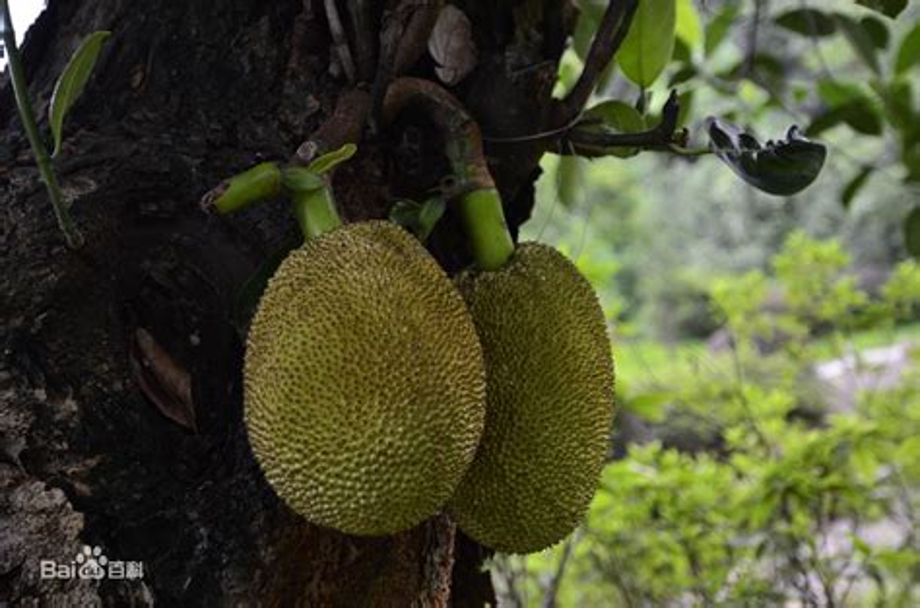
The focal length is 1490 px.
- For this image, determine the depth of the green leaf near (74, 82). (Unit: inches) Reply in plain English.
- From the viewpoint of this photo, the green leaf near (74, 82) is 55.4 inches away.
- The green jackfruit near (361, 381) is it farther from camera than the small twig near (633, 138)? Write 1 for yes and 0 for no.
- 0
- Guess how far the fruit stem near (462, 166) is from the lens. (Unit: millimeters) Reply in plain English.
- The fruit stem near (462, 166) appears at a camera distance of 1618 millimeters.
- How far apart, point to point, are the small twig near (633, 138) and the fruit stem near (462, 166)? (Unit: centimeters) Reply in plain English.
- distance from the small twig near (633, 138) to the fruit stem near (462, 166) is roughly 18.8 centimeters
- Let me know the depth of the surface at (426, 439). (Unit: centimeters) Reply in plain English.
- The depth of the surface at (426, 439) is 132.1 centimeters.
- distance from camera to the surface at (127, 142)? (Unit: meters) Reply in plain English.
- From where the picture was taken, the surface at (127, 142) is about 1.541 meters away.
